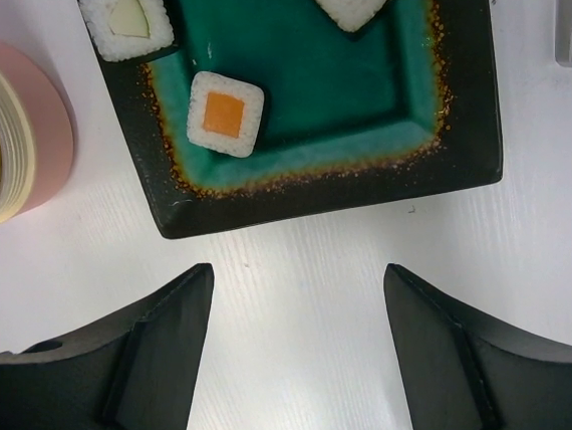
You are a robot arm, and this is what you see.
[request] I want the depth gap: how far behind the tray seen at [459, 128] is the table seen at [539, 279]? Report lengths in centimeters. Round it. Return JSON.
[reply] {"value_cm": 4}
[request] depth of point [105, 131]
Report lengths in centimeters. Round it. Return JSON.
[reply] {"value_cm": 27}
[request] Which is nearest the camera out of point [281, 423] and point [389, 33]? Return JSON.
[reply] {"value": "point [389, 33]"}
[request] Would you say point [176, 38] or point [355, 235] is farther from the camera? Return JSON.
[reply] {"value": "point [355, 235]"}
